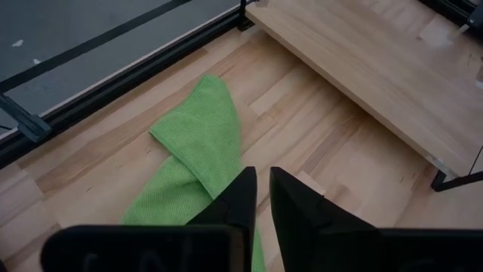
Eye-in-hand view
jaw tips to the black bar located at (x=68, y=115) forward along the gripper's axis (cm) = 20.6
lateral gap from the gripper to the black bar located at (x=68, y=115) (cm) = 23.6 left
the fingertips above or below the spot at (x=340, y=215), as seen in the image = above
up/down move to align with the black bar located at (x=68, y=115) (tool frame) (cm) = 2.4 down
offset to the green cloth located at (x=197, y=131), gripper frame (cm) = 6.8 left, 4.0 down and 19.4 forward
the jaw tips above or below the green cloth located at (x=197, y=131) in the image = below
